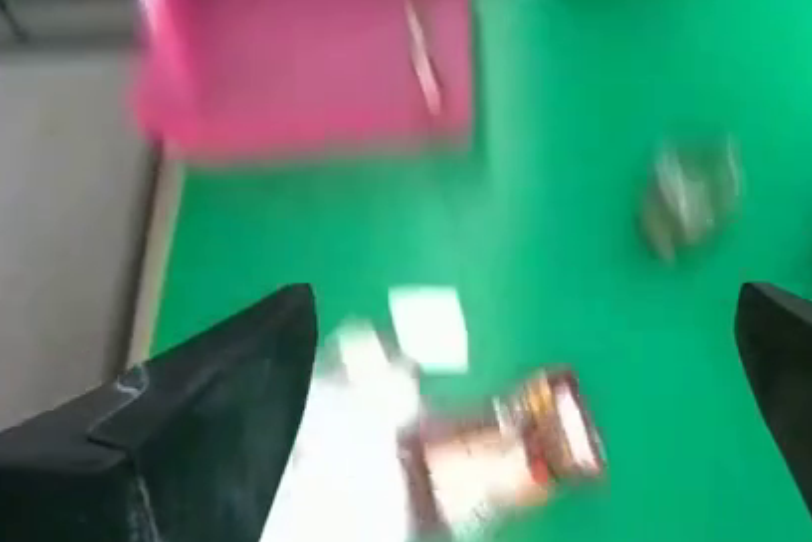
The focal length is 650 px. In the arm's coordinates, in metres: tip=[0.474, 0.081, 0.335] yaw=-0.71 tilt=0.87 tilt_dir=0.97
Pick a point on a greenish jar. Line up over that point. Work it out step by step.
Greenish jar: pixel (683, 202)
Spot straight below the gripper: (567, 492)
Error right in the picture: about 0.076 m
Error up in the picture: about 0.143 m
Picture right, in the arm's axes = (cos(yaw), sin(yaw)) = (cos(-0.71), sin(-0.71)) = (0.758, -0.652)
Picture up, in the arm's axes = (-sin(yaw), cos(yaw)) = (0.652, 0.758)
Move = error right * picture right + error up * picture up = 0.076 * (0.758, -0.652) + 0.143 * (0.652, 0.758) = (0.151, 0.059) m
Goal = tip + move = (0.474, 0.081) + (0.151, 0.059) = (0.625, 0.140) m
Distance to move = sqrt(0.151^2 + 0.059^2) = 0.162 m
Already lined up (within 0.02 m)? 0.162 >= 0.02, so no
